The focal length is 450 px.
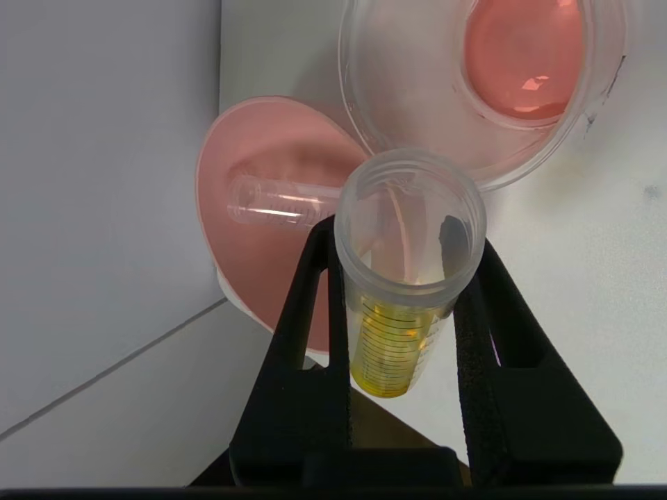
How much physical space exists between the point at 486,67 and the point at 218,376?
0.457m

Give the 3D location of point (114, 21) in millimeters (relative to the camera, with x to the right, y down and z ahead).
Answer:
(-124, -130, 259)

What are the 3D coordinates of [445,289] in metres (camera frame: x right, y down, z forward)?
(0.025, 0.009, 0.098)

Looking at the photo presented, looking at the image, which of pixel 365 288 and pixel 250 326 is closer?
pixel 365 288

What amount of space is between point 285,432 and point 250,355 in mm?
540

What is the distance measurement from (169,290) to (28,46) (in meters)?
0.215

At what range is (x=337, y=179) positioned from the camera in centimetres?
29.7

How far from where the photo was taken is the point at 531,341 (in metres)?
0.081

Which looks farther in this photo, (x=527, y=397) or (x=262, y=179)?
(x=262, y=179)

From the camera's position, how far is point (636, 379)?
24.1 cm

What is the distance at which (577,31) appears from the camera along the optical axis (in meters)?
0.191

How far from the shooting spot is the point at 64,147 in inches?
10.61

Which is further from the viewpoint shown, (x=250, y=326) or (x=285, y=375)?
(x=250, y=326)

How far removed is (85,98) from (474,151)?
226 millimetres

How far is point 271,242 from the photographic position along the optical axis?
314 mm

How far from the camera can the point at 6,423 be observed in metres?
0.324

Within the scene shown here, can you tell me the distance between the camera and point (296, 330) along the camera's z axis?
0.091m

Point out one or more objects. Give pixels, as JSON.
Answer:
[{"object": "yellow tube", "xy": [397, 291]}]
